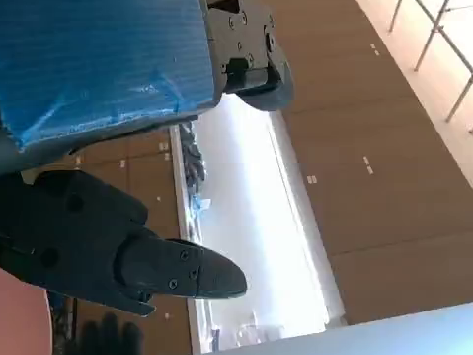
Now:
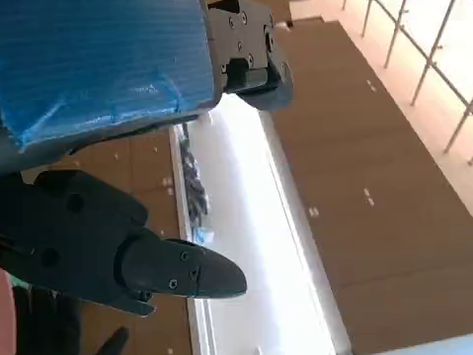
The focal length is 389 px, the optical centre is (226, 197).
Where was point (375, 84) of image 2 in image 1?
[379, 49]
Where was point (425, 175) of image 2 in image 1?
[425, 144]
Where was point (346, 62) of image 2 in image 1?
[349, 25]
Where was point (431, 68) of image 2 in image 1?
[437, 33]
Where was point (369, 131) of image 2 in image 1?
[371, 97]
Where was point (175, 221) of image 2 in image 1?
[171, 187]
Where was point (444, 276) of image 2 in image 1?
[440, 245]
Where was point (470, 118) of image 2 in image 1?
out of view
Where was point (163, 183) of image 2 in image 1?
[159, 148]
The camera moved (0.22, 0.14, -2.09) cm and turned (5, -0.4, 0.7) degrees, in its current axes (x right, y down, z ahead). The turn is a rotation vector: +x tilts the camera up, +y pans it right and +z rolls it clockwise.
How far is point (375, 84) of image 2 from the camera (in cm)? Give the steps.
In image 1: (379, 49)
Lens distortion: small
With the camera's turn undone = (379, 49) rotated by (-5, 0.4, -0.7) degrees = (376, 85)
Disparity in x = 376 - 375 = 1 px, too small to triangulate
Estimated depth ~ 279.7 cm
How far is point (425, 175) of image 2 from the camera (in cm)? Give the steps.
In image 1: (425, 144)
Lens distortion: small
With the camera's turn undone = (425, 144) rotated by (-5, 0.4, -0.7) degrees = (426, 176)
Disparity in x = 426 - 425 = 1 px, too small to triangulate
Estimated depth ~ 227.1 cm
